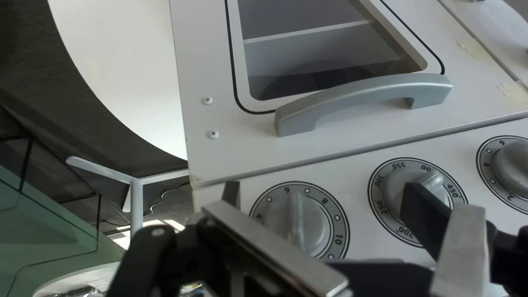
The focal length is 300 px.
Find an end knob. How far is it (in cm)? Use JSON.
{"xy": [299, 221], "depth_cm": 16.2}
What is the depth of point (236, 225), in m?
0.10
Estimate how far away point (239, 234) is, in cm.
9.4
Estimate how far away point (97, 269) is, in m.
1.47
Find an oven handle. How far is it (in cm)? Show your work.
Location: (362, 93)
Edge pixels: (274, 118), (450, 81)
Apparent span = √((450 - 274)² + (118 - 81)²) = 180 px
Real span ≈ 12.4 cm
Distance from the camera = focal length × real span / apparent span = 300 × 12.4 / 180 = 20.7 cm
